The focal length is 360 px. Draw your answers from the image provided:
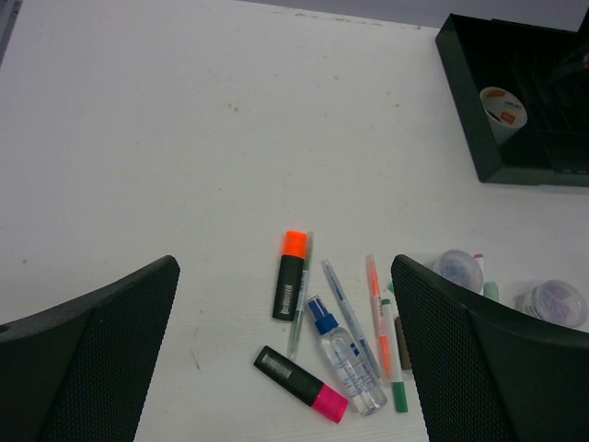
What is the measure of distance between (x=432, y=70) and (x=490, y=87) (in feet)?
0.343

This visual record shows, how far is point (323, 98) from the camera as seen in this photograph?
548mm

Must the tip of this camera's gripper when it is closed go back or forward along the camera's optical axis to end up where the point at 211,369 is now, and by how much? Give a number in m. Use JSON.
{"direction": "forward", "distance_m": 0.214}

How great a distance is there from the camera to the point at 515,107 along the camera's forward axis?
22.52 inches

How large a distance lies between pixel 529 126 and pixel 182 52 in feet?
1.783

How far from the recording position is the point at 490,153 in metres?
0.515

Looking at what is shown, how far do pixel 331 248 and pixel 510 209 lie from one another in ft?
0.953

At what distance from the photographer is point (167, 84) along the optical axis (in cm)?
50.2

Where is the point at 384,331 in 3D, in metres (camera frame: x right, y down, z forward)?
(0.096, 0.122, 0.410)

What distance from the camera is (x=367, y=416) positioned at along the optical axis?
0.373 meters

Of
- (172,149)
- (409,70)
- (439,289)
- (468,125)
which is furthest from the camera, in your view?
(409,70)

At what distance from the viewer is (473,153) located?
1.822ft

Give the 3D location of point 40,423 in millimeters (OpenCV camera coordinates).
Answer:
(-54, 41, 74)

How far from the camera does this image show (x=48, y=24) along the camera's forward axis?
0.505 metres

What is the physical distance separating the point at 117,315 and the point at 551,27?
0.944 m

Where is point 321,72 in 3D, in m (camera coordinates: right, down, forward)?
(0.034, -0.242, 0.571)

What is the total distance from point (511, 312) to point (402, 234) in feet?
1.292

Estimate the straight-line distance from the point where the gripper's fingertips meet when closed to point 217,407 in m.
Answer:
0.265

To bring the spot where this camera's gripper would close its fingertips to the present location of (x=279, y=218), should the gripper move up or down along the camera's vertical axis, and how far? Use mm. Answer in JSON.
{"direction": "up", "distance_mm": 31}

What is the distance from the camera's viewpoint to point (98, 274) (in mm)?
379

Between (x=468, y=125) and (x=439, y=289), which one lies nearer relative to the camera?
(x=439, y=289)

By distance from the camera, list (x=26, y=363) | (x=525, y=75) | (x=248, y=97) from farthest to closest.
(x=525, y=75) > (x=248, y=97) > (x=26, y=363)

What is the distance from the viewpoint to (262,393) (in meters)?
0.362

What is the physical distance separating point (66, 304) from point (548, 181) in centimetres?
63.8

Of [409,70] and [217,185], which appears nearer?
[217,185]

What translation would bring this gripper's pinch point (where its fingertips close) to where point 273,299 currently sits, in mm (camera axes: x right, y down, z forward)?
(-22, 61, 256)

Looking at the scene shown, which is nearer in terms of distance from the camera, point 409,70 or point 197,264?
point 197,264
